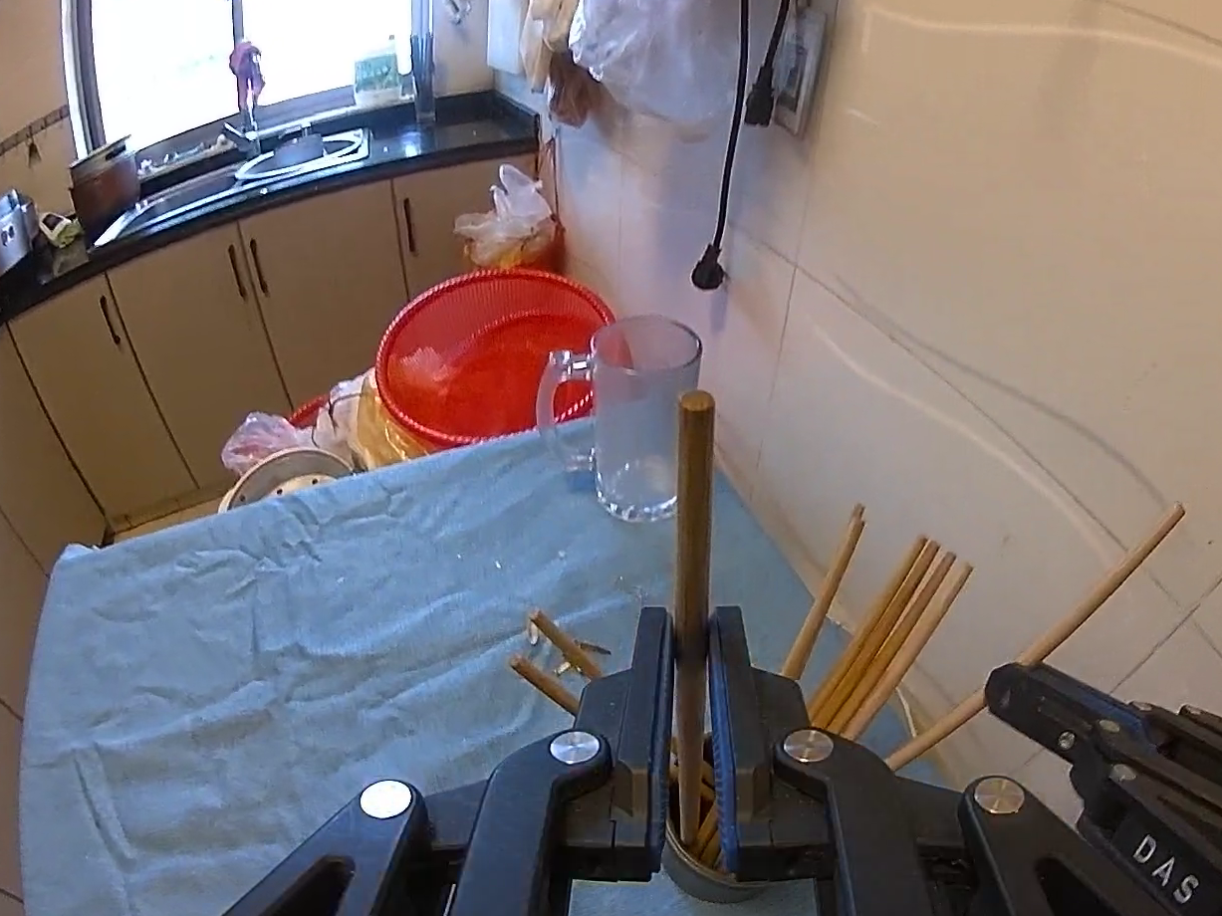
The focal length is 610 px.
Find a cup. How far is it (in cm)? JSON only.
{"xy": [621, 372], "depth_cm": 41.3}
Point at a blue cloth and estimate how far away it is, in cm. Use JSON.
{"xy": [239, 668], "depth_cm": 34.8}
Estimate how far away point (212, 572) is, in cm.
40.3
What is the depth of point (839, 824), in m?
0.062
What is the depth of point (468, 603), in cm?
42.5
